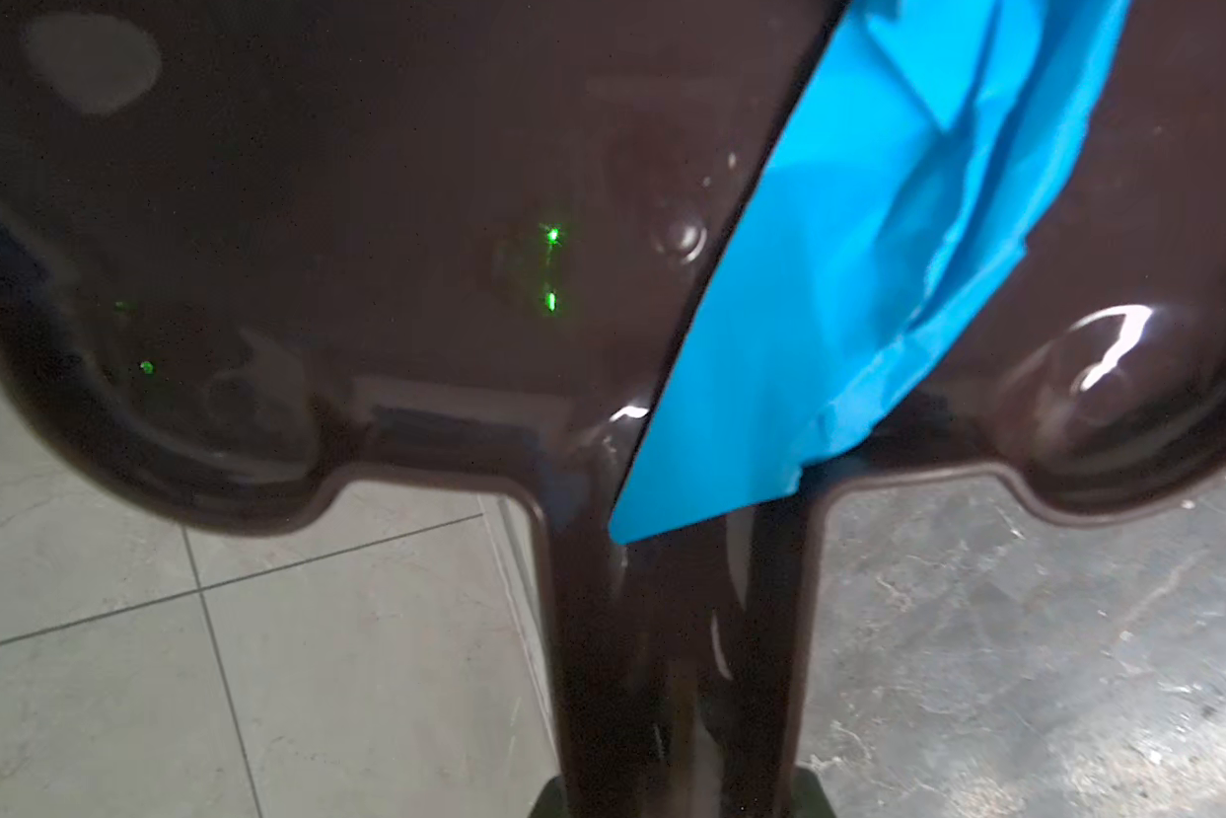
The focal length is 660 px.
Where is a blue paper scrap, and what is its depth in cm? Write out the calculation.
Position in the image: (920, 161)
Edges: (772, 152), (1013, 267)
Size in pixels = √((1013 - 772)² + (267 - 152)²) = 267 px
True size ≈ 2.4 cm
Distance = focal length · true size / size in pixels = 660 · 2.4 / 267 = 5.9 cm
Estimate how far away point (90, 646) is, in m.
0.28
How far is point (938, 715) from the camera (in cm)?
37.2
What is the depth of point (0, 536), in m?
0.26
